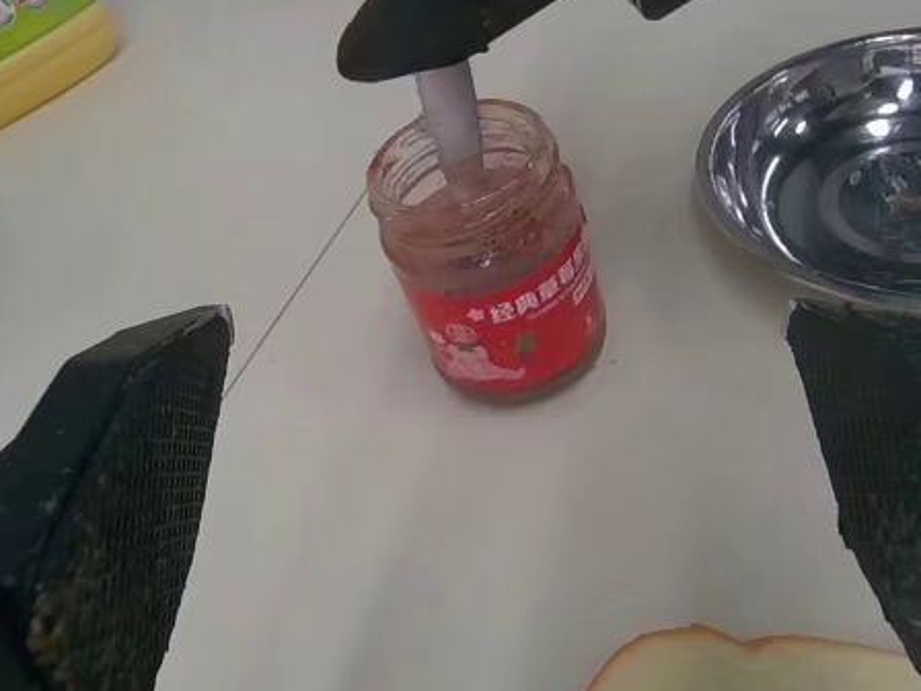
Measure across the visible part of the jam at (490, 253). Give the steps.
Physical size ≈ 5.5 cm
Endpoints: (401, 284), (584, 222)
Size in the image = √((584 - 401)² + (284 - 222)²) = 193 px
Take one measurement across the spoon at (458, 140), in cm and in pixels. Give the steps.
Physical size ≈ 3.5 cm
Endpoints: (442, 67), (470, 196)
Size in the image = √((470 - 442)² + (196 - 67)²) = 132 px
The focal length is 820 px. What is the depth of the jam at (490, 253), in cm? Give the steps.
Distance from the camera = focal length · physical size / size in the image = 820 · 5.5 / 193 = 23.4 cm
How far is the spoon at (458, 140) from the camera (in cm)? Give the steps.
Distance from the camera = focal length · physical size / size in the image = 820 · 3.5 / 132 = 21.7 cm
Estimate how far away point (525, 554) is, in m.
0.222
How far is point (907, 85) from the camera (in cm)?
28.5
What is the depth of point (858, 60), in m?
0.289
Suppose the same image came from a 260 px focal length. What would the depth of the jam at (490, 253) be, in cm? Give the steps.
Distance from the camera = focal length · physical size / size in the image = 260 · 5.5 / 193 = 7.4 cm
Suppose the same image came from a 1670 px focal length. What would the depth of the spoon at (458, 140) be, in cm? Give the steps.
Distance from the camera = focal length · physical size / size in the image = 1670 · 3.5 / 132 = 44.3 cm
